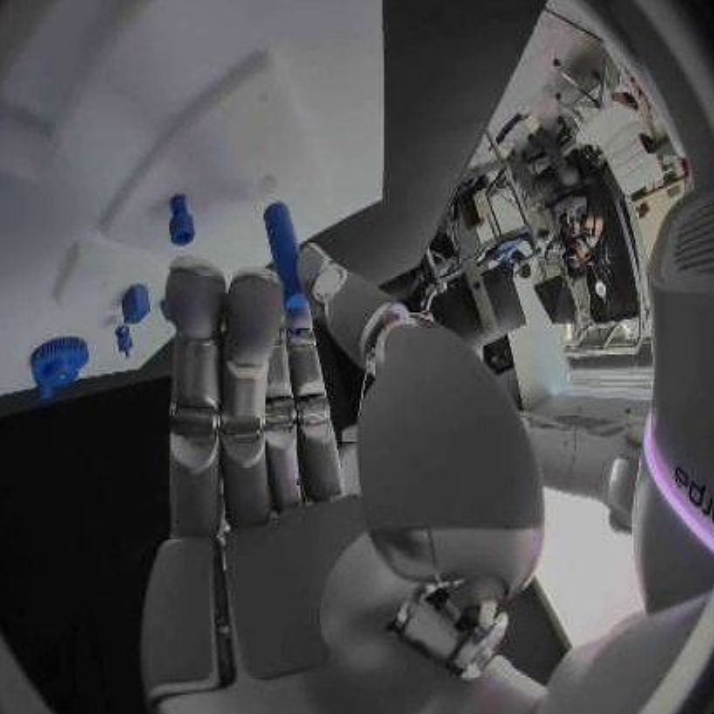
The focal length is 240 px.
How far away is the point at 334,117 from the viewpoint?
109 mm

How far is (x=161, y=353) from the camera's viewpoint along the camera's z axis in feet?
0.957

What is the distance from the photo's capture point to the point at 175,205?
9.0 cm

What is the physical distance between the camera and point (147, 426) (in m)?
0.544

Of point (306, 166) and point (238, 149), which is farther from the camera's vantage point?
point (306, 166)

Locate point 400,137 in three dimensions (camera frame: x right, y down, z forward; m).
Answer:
(0.035, -0.135, 0.149)

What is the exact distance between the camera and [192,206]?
0.106 m

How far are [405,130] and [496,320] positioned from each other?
3.891ft

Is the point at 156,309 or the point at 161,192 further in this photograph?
the point at 156,309

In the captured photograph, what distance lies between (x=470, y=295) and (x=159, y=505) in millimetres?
1472

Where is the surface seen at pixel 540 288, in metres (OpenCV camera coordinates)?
(2.262, -0.674, 2.360)

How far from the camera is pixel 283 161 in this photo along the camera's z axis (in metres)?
0.119

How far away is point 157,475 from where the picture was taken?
52.5 centimetres

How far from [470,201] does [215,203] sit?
4.280 ft

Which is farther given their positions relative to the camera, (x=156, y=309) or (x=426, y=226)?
(x=426, y=226)

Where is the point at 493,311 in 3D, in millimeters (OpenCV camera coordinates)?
(692, -185, 1077)

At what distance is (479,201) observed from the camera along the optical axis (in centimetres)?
107.0

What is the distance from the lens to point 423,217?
317 mm

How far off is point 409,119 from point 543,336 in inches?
136.34

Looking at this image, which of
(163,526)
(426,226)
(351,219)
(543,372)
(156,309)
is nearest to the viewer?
(156,309)

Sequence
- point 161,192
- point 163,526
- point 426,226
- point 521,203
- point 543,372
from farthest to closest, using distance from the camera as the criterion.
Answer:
1. point 543,372
2. point 521,203
3. point 163,526
4. point 426,226
5. point 161,192

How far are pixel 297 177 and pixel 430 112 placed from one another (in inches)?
4.10

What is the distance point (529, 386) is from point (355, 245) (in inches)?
136.23
